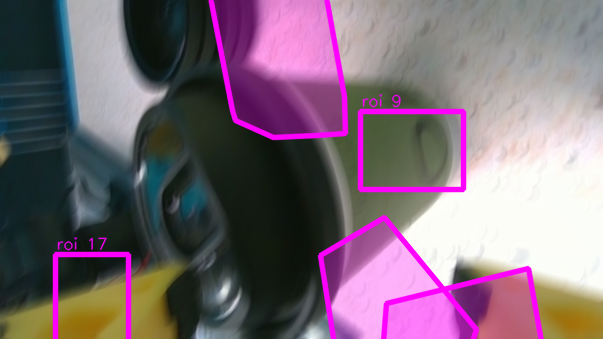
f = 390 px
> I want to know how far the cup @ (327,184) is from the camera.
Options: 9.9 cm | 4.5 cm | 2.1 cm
9.9 cm
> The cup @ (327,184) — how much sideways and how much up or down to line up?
right: 0.1 cm, then up: 1.8 cm
